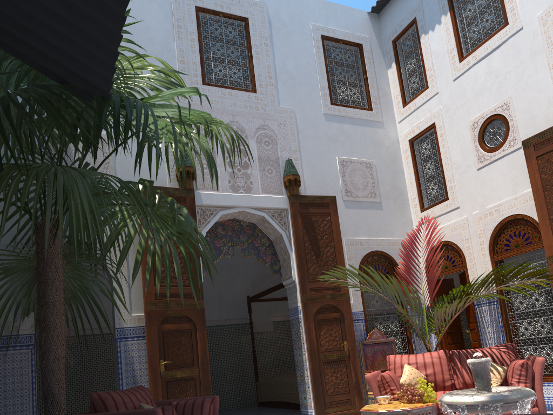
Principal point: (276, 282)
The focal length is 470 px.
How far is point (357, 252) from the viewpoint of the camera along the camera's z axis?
5559 millimetres

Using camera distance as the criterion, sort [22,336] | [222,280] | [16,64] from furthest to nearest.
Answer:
[222,280]
[22,336]
[16,64]

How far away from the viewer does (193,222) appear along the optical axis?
3203mm

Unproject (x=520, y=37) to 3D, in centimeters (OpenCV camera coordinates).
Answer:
(237, -238, 459)

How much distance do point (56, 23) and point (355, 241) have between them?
406 centimetres

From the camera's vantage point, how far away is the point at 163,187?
4.61 metres

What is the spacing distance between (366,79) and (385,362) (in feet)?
12.0

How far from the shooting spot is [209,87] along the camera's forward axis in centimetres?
516

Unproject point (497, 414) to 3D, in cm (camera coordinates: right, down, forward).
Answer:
(98, 59, 209)

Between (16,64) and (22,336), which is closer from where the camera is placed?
(16,64)

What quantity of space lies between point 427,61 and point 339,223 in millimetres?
2255

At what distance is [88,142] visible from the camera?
238 centimetres

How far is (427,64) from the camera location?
570cm

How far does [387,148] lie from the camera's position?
20.0 feet

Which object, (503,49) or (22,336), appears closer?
(22,336)

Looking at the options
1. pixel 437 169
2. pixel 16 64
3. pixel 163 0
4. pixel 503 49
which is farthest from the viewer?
pixel 437 169

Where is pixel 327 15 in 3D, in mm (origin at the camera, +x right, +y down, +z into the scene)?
(660, -3441, 6115)

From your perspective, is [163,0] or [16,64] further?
[163,0]

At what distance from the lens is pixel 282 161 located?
5368mm

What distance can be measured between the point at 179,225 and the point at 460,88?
3.75m

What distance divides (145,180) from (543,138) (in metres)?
3.57

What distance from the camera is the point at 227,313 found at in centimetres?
767

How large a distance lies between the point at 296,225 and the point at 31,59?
10.7 feet
